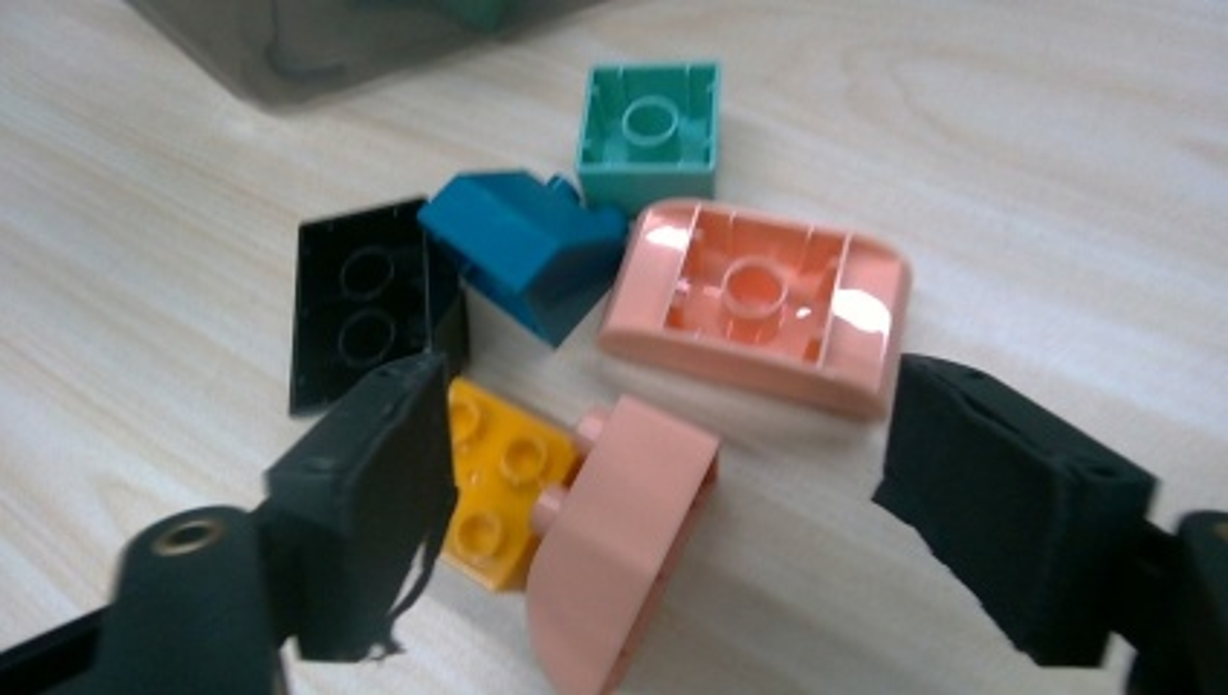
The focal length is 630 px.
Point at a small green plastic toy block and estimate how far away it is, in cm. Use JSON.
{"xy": [647, 152], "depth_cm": 14.6}
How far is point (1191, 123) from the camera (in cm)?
15.2
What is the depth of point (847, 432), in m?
0.14
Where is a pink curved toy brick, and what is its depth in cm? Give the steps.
Position in the image: (760, 299)
Endpoints: (624, 265), (898, 337)
Span in the image = sqrt((898 - 624)^2 + (337 - 265)^2) = 283 px
Physical span ≈ 5.7 cm
Depth = focal length * physical span / span in the image = 630 * 5.7 / 283 = 12.7 cm
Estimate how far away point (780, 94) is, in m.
0.17
